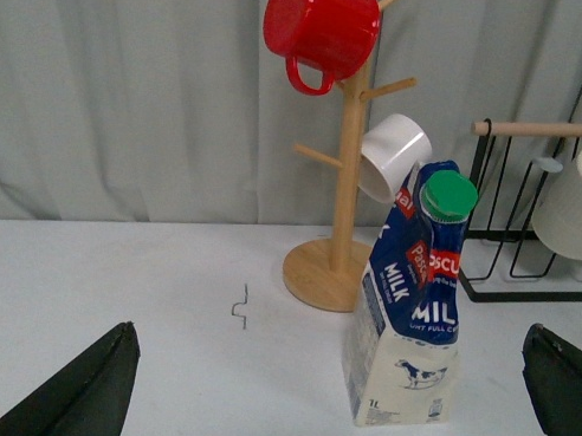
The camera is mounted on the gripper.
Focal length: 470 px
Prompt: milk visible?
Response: yes

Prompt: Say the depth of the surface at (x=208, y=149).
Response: 55.4 cm

